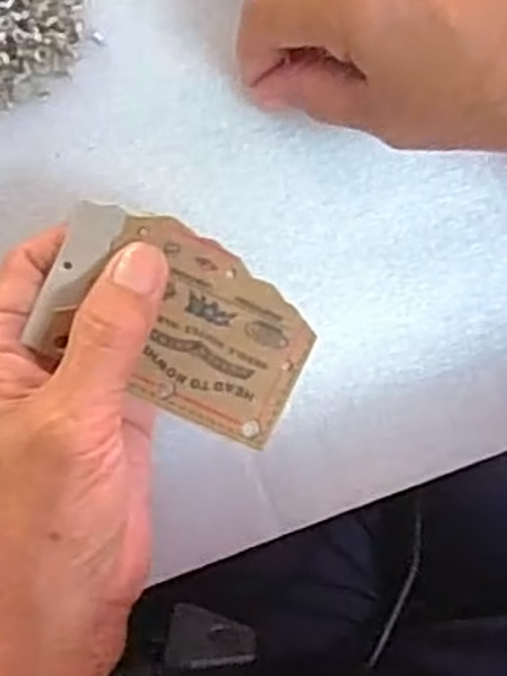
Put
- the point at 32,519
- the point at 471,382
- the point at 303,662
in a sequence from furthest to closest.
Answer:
the point at 303,662
the point at 471,382
the point at 32,519

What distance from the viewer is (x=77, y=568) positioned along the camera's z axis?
0.258 m

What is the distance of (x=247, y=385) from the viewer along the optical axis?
0.957 feet

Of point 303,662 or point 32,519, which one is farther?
point 303,662

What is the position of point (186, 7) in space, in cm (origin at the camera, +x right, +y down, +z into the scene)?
(-2.6, -12.4, 34.5)

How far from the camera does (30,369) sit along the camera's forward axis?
274mm

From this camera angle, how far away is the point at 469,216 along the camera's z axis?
33.4cm

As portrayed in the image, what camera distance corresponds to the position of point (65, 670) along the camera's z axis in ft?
0.872

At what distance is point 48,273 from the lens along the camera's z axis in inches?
11.19

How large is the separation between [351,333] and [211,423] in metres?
0.068

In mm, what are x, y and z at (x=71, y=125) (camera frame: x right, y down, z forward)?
(-69, -81, 341)

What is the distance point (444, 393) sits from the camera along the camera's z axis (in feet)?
1.081

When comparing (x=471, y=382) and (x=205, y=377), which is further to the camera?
(x=471, y=382)

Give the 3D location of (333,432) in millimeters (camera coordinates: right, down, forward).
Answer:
(27, 34, 329)

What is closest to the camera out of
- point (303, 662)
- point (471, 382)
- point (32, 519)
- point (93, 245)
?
point (32, 519)

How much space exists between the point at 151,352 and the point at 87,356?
0.118ft

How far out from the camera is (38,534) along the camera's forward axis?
0.255 metres

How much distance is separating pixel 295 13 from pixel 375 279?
0.100 m

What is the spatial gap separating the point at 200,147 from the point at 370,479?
136 millimetres

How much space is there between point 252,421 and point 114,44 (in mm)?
156

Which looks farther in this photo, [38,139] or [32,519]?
[38,139]

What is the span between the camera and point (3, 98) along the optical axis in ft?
1.113

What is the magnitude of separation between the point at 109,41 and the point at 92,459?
0.172 meters
